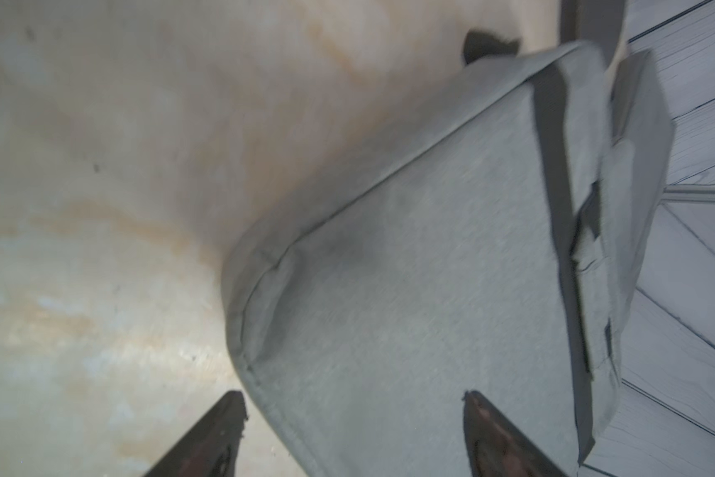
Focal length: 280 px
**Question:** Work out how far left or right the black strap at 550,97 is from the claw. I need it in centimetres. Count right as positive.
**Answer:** +12.1

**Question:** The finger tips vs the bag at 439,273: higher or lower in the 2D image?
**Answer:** lower

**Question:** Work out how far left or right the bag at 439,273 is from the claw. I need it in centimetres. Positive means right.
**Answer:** +5.1

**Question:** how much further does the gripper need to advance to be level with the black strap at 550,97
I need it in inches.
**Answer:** 4.5

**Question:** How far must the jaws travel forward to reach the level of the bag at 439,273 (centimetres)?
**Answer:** 5.6

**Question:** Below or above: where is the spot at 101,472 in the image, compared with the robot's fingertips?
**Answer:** below

